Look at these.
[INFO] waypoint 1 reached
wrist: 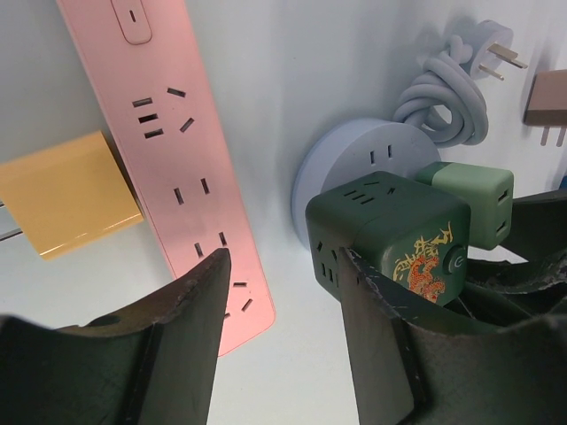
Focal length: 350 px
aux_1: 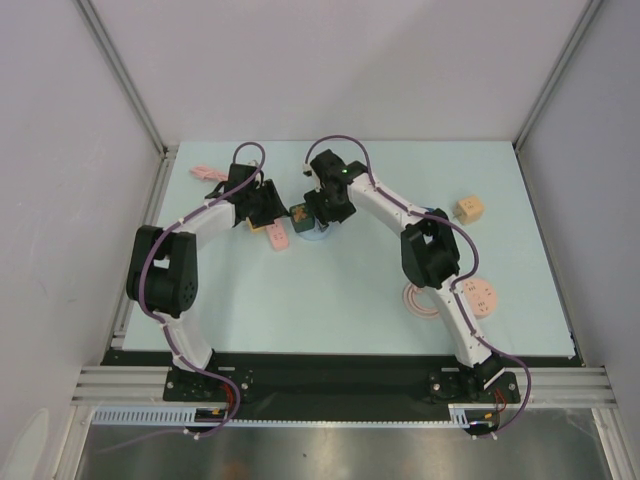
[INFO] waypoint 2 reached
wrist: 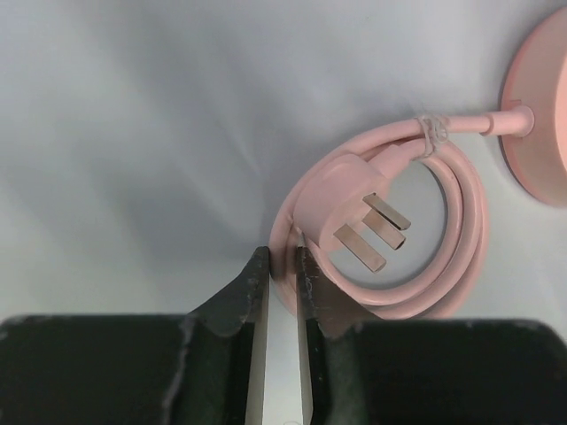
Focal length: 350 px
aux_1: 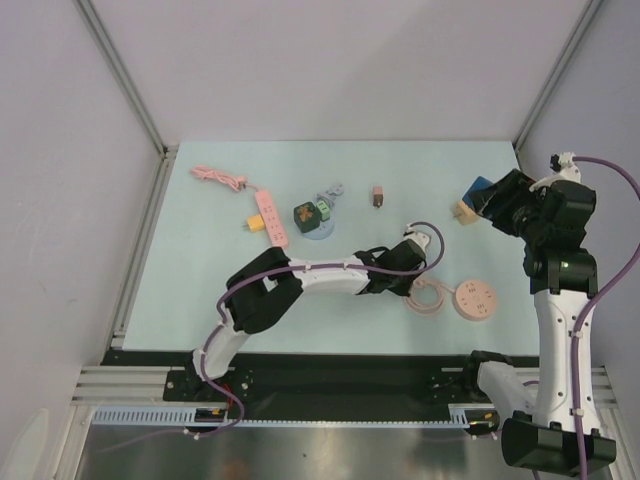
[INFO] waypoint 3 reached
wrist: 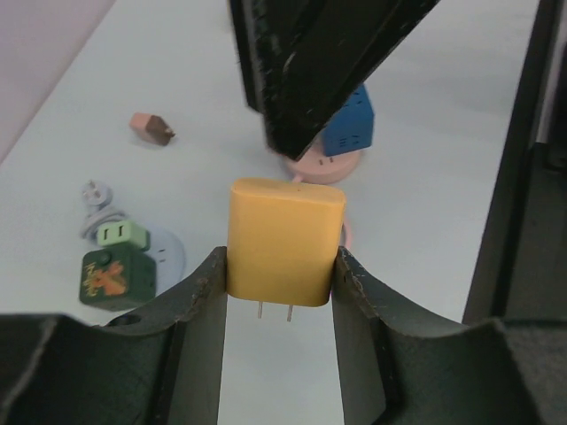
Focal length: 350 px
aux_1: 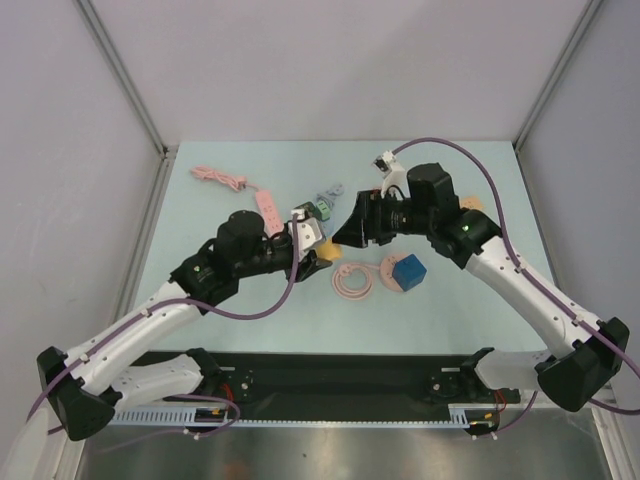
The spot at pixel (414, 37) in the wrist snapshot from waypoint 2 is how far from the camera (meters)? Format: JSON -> {"result_m": 0.154}
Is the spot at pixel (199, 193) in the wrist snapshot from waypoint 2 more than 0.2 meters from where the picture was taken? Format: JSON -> {"result": false}
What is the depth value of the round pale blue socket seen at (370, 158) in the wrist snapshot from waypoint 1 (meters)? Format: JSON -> {"result_m": 0.200}
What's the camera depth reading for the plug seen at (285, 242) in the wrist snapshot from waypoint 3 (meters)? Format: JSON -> {"result_m": 0.124}
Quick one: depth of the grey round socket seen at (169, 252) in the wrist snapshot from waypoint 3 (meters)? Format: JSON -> {"result_m": 0.417}
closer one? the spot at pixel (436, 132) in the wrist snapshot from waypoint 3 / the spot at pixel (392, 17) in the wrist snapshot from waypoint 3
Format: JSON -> {"result": "spot at pixel (392, 17) in the wrist snapshot from waypoint 3"}
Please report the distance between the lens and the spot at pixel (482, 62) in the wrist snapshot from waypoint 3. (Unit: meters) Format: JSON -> {"result_m": 0.470}
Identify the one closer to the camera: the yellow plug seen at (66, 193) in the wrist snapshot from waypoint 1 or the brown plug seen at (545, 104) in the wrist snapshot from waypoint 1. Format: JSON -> {"result": "yellow plug"}
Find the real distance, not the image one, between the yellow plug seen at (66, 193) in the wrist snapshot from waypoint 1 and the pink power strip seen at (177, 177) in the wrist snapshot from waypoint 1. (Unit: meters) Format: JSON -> {"result_m": 0.043}
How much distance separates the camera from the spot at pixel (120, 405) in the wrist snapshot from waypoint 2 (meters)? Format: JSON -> {"result_m": 0.030}
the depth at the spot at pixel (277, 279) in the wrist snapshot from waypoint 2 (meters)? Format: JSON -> {"result_m": 0.148}
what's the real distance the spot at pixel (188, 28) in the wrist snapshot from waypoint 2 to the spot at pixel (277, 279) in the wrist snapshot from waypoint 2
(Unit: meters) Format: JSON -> {"result_m": 0.108}
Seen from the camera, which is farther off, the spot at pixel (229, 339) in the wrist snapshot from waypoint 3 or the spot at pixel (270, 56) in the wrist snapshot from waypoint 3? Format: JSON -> {"result": "spot at pixel (229, 339) in the wrist snapshot from waypoint 3"}
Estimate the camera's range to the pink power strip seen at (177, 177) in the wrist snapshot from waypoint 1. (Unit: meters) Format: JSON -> {"result_m": 0.153}
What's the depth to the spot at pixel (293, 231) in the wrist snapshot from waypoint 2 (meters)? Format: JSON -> {"result_m": 0.145}
